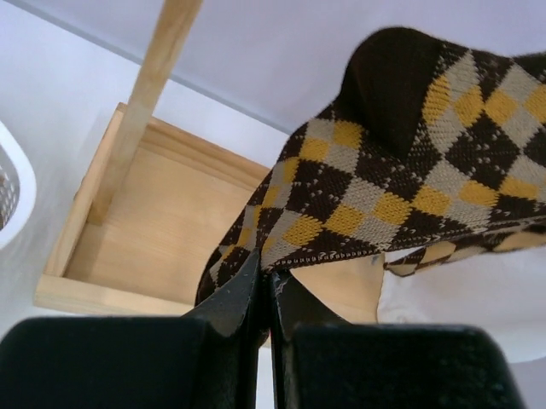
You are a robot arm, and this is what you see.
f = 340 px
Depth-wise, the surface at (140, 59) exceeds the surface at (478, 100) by 408 mm.
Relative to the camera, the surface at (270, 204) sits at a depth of 142 mm.
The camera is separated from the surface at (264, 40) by 520 mm.
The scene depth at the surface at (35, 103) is 394 mm.
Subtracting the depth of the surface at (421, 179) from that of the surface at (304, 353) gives -94 mm.
